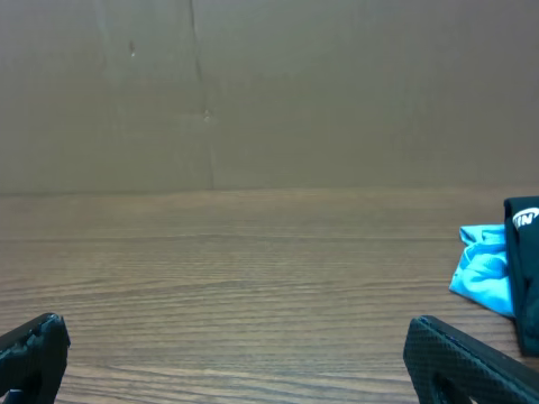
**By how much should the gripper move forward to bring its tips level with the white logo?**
24.0 cm.

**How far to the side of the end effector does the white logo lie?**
27.9 cm to the right.

